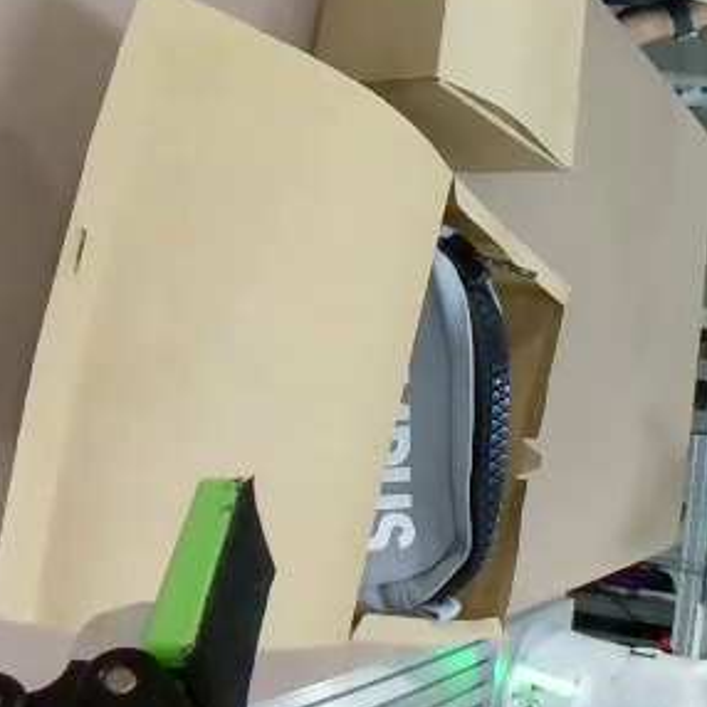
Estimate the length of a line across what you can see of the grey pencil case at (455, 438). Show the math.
Real size ≈ 19.0 cm
Opposite edges: (416, 614), (490, 281)
Size in pixels = √((490 − 416)² + (614 − 281)²) = 341 px
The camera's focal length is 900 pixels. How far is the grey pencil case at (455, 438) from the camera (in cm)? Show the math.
Distance from the camera = focal length × real size / size in pixels = 900 × 19.0 / 341 = 50.1 cm
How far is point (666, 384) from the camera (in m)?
1.101
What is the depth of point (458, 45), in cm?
45.4
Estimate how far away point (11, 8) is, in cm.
31.9
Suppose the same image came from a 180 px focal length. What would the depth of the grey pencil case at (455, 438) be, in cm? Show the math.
Distance from the camera = focal length × real size / size in pixels = 180 × 19.0 / 341 = 10.0 cm
